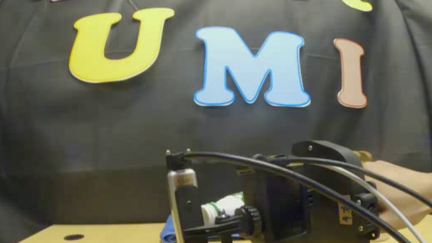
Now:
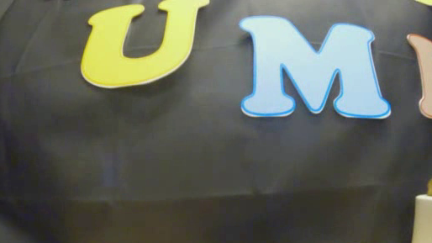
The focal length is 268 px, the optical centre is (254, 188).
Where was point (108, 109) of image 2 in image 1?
[91, 98]
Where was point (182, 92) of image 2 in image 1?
[150, 85]
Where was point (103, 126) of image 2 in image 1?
[87, 113]
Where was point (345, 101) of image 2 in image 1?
[274, 94]
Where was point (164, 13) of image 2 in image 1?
[137, 22]
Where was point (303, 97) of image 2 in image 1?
[241, 91]
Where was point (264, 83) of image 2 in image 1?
[212, 81]
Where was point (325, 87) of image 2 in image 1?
[259, 84]
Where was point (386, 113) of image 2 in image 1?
[306, 103]
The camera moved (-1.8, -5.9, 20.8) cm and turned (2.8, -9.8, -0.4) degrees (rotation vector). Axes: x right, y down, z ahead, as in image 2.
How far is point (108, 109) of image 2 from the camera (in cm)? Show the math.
Same point in image 1: (91, 98)
Lens distortion: too large to triangulate
Depth by eye ≈ 58.4 cm
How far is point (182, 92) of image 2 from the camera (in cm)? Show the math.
Same point in image 1: (150, 85)
Lens distortion: too large to triangulate
Depth by eye ≈ 59.6 cm
